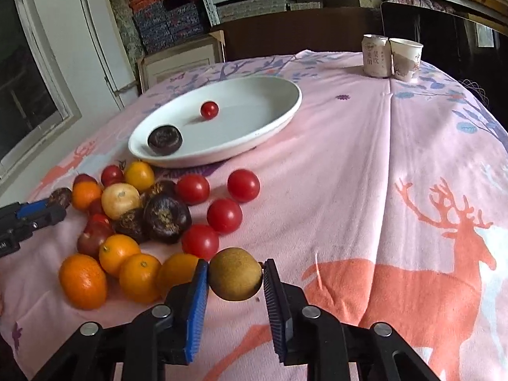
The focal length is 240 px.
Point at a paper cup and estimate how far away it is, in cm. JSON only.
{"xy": [407, 60], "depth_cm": 31.8}
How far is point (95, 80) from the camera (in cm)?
118.9
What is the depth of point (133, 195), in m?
0.237
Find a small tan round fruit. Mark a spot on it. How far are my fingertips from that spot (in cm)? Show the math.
Where the fingertips would meet: at (239, 272), depth ≈ 12.9 cm
Small tan round fruit: at (235, 274), depth ≈ 10.8 cm
Forward = object depth − fingertip depth = 10.8 − 12.9 = -2.1 cm
Right of the fingertips ≈ -0.2 cm
Down from the fingertips ≈ -0.5 cm
Distance = √(forward² + right² + down²) = √((-2.1)² + (-0.2)² + (-0.5)²) = 2.2 cm
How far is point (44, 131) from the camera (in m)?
1.036
